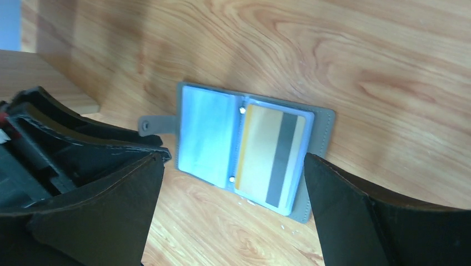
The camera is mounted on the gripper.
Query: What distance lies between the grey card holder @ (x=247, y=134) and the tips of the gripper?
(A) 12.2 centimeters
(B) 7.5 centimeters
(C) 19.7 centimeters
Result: (B)
